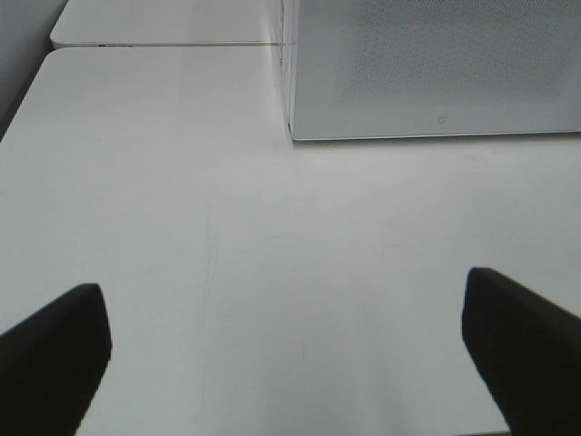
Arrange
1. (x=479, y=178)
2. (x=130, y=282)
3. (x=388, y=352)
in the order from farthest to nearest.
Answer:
(x=479, y=178)
(x=130, y=282)
(x=388, y=352)

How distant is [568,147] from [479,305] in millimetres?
541

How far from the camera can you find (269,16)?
0.772m

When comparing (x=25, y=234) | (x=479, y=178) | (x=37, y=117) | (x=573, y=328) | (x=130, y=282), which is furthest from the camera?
(x=37, y=117)

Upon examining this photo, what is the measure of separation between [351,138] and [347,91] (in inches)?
3.17

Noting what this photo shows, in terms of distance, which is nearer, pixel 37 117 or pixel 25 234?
pixel 25 234

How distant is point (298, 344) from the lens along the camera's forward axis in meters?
0.380

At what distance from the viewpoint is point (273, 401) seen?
348mm

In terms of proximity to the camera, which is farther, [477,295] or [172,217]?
[172,217]

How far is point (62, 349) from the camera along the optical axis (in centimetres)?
9.8

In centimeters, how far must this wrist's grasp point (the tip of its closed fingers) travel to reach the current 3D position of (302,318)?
28.5

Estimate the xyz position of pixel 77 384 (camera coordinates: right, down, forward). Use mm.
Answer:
(-49, 43, 104)

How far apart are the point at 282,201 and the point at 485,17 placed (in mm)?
272

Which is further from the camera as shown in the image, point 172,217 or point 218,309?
point 172,217

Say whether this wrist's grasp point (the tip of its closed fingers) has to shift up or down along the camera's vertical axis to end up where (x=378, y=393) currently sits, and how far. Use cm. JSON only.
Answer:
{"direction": "down", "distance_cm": 12.1}

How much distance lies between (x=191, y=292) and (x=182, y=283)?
0.013 metres

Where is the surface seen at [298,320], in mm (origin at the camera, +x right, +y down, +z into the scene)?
(8, 107, 395)

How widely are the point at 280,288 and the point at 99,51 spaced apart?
500 millimetres

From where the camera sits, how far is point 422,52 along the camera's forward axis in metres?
0.463

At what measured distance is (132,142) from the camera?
0.552 metres

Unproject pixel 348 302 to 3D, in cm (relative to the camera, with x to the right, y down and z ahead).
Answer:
(5.4, 9.5, 40.7)

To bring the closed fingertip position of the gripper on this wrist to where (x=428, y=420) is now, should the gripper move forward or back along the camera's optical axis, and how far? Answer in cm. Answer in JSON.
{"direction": "forward", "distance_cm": 22.1}

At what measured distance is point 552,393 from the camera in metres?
0.087

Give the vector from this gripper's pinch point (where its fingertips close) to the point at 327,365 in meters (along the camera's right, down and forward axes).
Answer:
(0.031, 0.105, 0.247)

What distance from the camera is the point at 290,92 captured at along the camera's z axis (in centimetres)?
49.8

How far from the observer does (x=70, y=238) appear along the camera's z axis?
1.481ft

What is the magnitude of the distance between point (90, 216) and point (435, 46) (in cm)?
39.7
